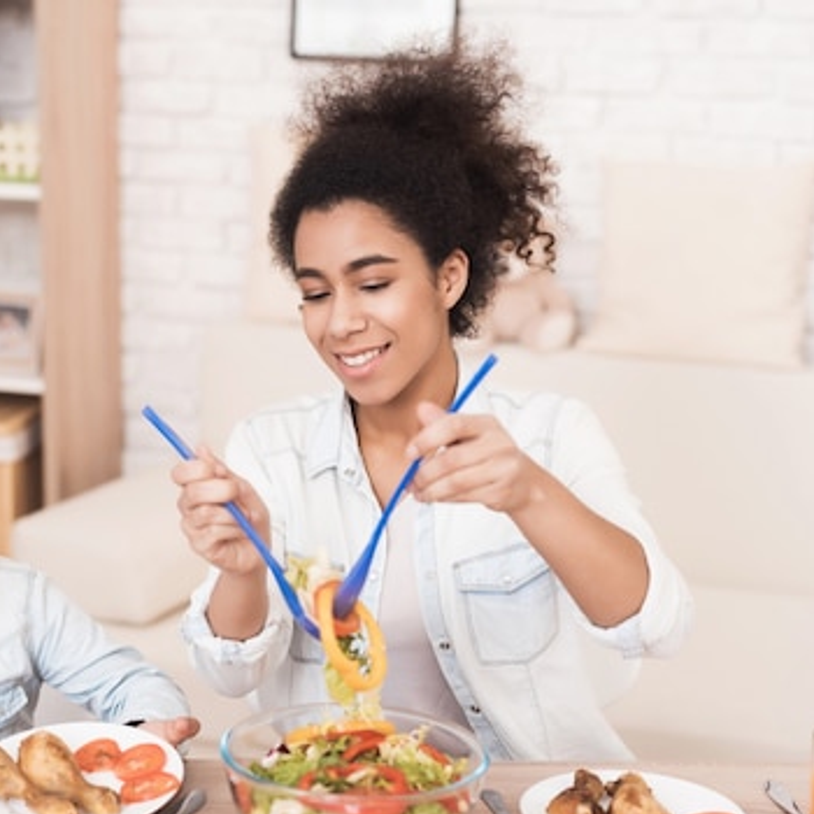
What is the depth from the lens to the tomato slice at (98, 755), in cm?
153.5
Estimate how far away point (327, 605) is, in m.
1.501
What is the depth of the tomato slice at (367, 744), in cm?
139.0
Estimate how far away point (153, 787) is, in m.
1.476
